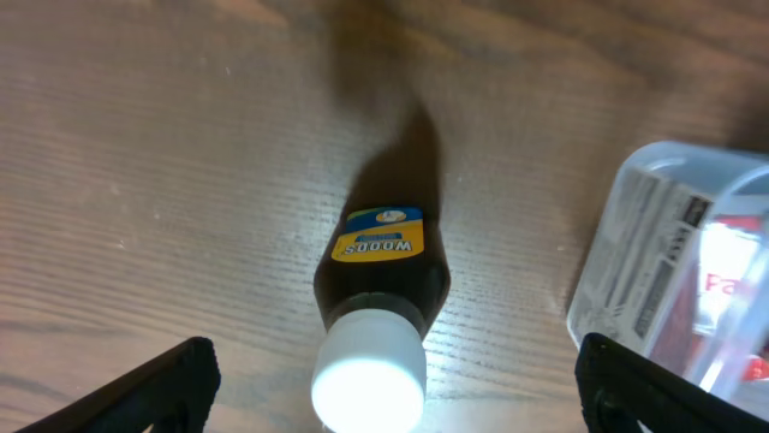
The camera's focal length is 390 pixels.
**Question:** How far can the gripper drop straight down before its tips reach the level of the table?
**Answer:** The tool tip's height over the table is 11.0 cm.

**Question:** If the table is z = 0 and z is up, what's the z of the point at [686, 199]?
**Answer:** The point at [686, 199] is 5.4 cm above the table.

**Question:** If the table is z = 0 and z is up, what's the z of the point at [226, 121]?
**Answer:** The point at [226, 121] is 0.0 cm above the table.

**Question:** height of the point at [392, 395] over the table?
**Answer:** Relative to the table, the height of the point at [392, 395] is 11.3 cm.

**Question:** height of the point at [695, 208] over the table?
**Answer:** The point at [695, 208] is 6.0 cm above the table.

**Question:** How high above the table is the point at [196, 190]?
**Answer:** Measured up from the table, the point at [196, 190] is at 0.0 cm.

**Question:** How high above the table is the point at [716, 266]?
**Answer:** Measured up from the table, the point at [716, 266] is at 4.2 cm.

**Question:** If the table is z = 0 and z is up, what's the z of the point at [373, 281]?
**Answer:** The point at [373, 281] is 7.6 cm above the table.

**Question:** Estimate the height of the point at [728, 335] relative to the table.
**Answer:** Relative to the table, the height of the point at [728, 335] is 4.5 cm.

